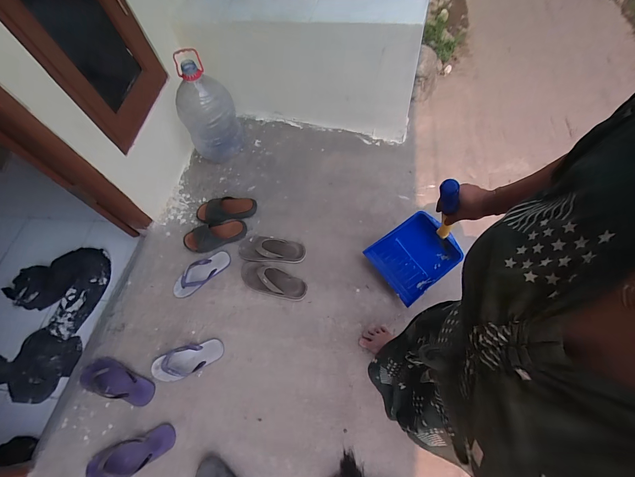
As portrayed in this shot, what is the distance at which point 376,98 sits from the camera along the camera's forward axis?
1357 mm

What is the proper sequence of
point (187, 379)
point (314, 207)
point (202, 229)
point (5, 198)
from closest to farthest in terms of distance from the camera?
point (187, 379)
point (202, 229)
point (314, 207)
point (5, 198)

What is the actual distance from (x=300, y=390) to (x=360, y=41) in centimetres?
124.2

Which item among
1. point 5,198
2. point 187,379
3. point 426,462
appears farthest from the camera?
point 5,198

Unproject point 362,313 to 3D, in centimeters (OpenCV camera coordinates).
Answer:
(17.2, 29.0, 116.7)

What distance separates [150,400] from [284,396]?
17.44 inches

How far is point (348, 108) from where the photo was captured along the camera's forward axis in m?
1.353

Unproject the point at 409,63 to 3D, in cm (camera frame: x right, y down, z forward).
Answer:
(38.0, -72.2, 125.5)

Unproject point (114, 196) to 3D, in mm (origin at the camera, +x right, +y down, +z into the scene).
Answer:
(-753, -154, 1127)

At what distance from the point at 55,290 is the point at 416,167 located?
1.707m

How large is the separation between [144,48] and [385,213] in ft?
3.820

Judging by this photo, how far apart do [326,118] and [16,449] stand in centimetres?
173.8

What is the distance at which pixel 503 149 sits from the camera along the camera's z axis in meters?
1.570

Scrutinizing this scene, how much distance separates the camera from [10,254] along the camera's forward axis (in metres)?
1.410

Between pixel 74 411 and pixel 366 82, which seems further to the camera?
pixel 366 82

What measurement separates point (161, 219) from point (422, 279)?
1.107m

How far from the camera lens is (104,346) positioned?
107.9 centimetres

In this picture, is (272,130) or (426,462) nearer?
(426,462)

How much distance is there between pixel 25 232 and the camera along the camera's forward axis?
149.4 centimetres

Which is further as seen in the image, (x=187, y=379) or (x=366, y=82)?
(x=366, y=82)

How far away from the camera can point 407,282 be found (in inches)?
44.13

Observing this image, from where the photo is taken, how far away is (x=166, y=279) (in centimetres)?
122.2

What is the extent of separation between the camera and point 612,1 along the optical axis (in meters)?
1.825
